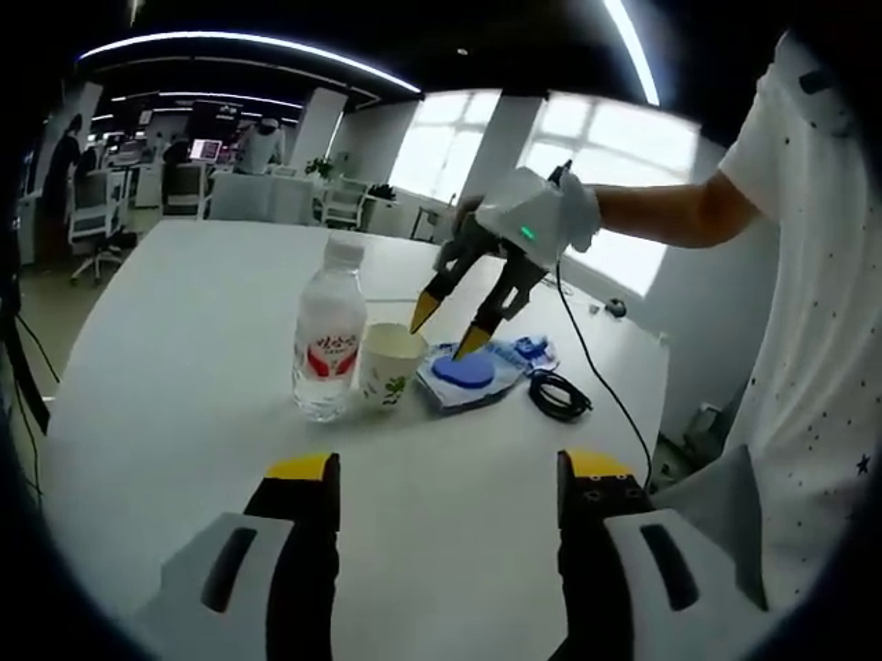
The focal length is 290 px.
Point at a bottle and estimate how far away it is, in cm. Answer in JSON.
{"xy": [332, 317], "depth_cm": 21.1}
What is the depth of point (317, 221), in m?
2.980
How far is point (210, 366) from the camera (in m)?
0.244
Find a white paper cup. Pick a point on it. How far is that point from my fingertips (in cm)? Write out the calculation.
Where the fingertips would meet: pixel (443, 439), depth ~ 12.4 cm
White paper cup: pixel (393, 372), depth ~ 27.7 cm
Ahead = object depth - fingertip depth = 27.7 - 12.4 = 15.3 cm
Right of the fingertips ~ -5.2 cm
Down from the fingertips ~ -0.6 cm
Straight-line distance = sqrt(ahead**2 + right**2 + down**2) = sqrt(15.3**2 + (-5.2)**2 + (-0.6)**2) = 16.2 cm
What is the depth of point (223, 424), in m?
0.198
